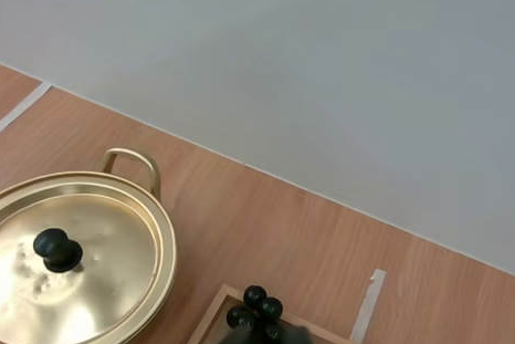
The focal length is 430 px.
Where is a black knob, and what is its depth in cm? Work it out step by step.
Pixel: (59, 251)
Edges: (40, 234), (73, 267)
Size in pixels = √((73 - 40)² + (267 - 234)²) = 47 px
Actual size ≈ 3.3 cm
Distance = focal length · actual size / size in pixels = 430 · 3.3 / 47 = 30.2 cm
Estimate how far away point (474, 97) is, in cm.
31.6
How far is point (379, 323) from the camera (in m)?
0.411
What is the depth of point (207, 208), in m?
0.454
